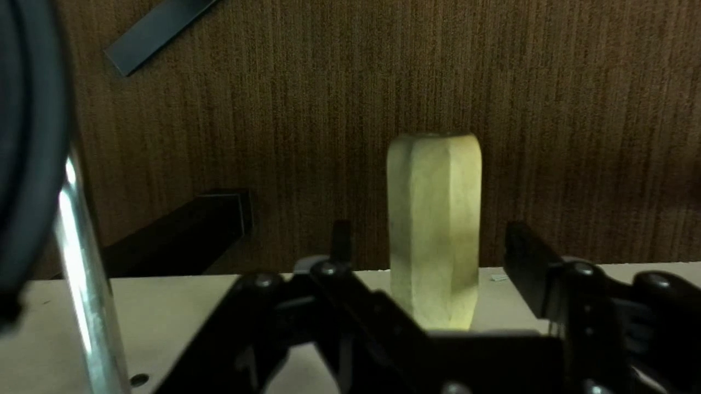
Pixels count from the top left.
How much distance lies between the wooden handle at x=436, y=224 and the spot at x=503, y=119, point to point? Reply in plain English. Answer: Somewhere around 0.900 m.
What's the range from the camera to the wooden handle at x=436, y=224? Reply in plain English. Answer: Its depth is about 0.136 m.
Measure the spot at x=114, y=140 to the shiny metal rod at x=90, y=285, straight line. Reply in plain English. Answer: Roughly 0.990 m in a straight line.
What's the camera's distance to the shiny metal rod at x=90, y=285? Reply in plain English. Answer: Looks like 0.167 m.
